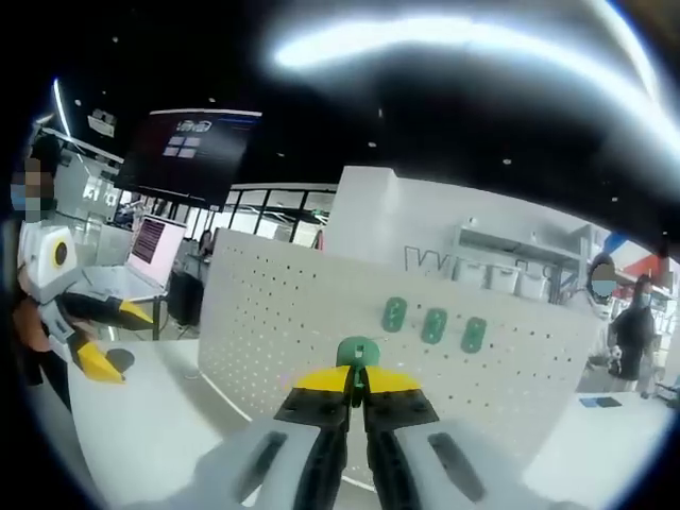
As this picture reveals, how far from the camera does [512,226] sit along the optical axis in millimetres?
2208

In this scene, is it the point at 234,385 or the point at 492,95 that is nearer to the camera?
the point at 234,385

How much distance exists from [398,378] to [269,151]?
3860 mm

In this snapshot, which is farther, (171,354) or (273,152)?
(273,152)

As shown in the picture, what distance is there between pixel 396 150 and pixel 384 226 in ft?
3.252

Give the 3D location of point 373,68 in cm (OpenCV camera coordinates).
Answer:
(18.0, -168.1, 142.9)

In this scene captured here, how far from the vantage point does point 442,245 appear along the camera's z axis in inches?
100.49

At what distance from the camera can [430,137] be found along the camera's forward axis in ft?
6.793

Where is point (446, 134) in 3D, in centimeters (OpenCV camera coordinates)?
(97.9, -131.6, 193.4)

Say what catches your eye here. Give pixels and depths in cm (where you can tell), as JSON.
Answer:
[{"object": "white perforated metal mounting plate", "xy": [319, 340], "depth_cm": 30.5}, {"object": "green hook assembly", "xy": [359, 354], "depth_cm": 12.4}, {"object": "white counter", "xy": [138, 424]}]

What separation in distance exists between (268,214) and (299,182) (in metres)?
1.074

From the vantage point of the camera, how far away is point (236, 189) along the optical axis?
4998 mm

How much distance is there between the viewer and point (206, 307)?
429 mm

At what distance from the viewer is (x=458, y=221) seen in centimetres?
251.7

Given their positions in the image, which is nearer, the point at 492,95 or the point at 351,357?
the point at 351,357

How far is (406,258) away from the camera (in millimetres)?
2708

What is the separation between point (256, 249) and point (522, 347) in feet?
1.443

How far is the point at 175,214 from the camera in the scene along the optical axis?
0.655 m
